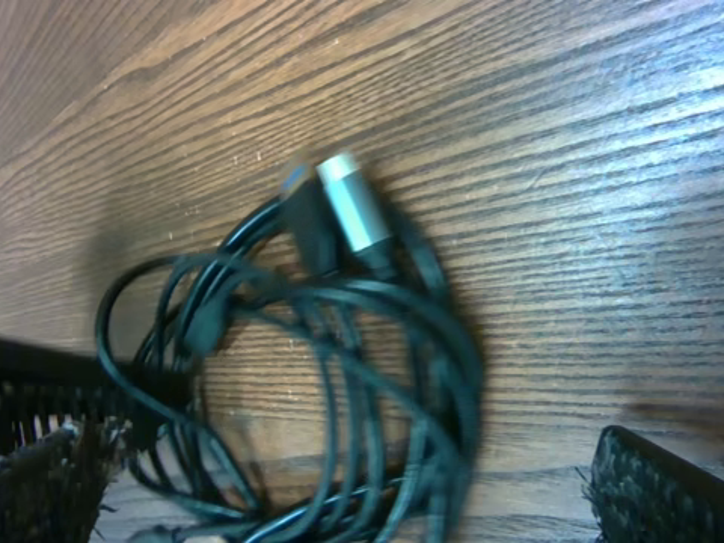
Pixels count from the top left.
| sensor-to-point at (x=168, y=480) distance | 21.9 centimeters |
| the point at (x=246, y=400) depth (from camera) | 19.1 centimeters |
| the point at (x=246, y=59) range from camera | 17.5 centimeters |
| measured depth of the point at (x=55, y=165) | 27.6 centimeters |
